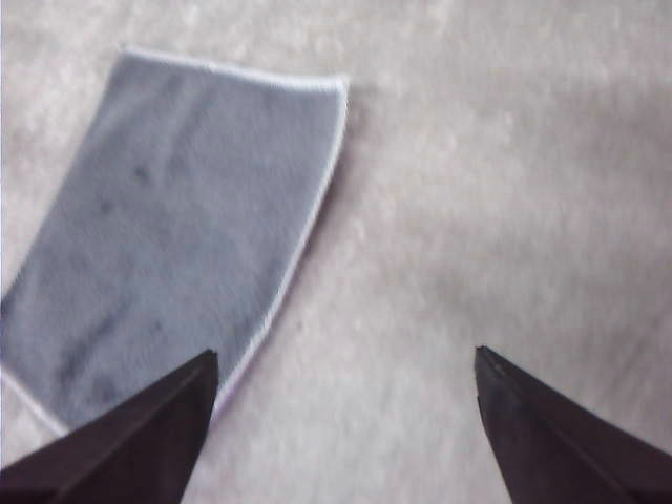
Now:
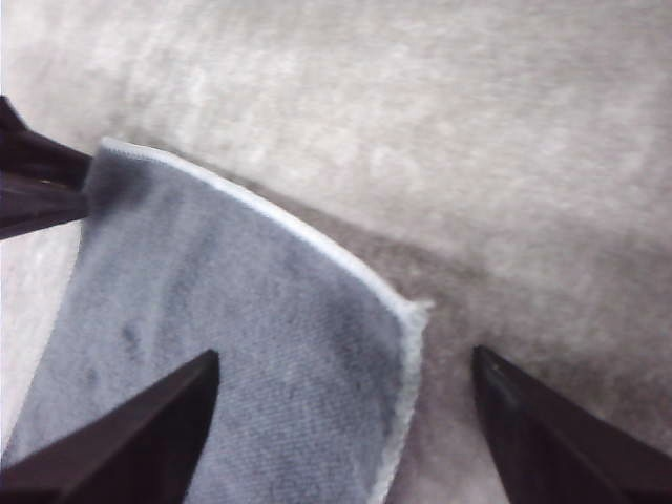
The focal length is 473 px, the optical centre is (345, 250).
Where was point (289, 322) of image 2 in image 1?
[267, 134]
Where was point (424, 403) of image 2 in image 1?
[347, 150]
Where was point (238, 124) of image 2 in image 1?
[226, 32]
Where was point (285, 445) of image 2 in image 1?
[266, 195]
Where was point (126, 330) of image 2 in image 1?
[138, 169]
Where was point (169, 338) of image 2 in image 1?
[177, 164]
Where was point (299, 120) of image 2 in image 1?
[270, 26]
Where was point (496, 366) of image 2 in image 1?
on the gripper
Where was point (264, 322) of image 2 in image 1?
[249, 138]
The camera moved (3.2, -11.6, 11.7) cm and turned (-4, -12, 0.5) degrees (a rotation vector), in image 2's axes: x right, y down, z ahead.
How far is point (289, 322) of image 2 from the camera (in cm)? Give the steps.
In image 1: (267, 134)
Lens distortion: small
Without the rotation = (267, 134) rotated by (4, 12, -0.5) degrees = (365, 100)
Disparity in y = 100 - 322 = -222 px
Pixels from centre = 100 - 250 = -150 px
Depth = (focal length * move down - pixels from centre * move ahead) / disparity = (473 * (-11.6) - (-150) * 11.7) / (-222) = (-5486.8 - (-1755)) / (-222) = -3731.8 / (-222) = 16.8 cm
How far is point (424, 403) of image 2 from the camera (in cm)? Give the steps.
In image 1: (347, 150)
Lens distortion: small
Without the rotation = (347, 150) rotated by (4, 12, -0.5) degrees = (448, 112)
Disparity in y = 112 - 403 = -291 px
Pixels from centre = 112 - 250 = -138 px
Depth = (focal length * move down - pixels from centre * move ahead) / disparity = (473 * (-11.6) - (-138) * 11.7) / (-291) = (-5486.8 - (-1614.6)) / (-291) = -3872.2 / (-291) = 13.3 cm
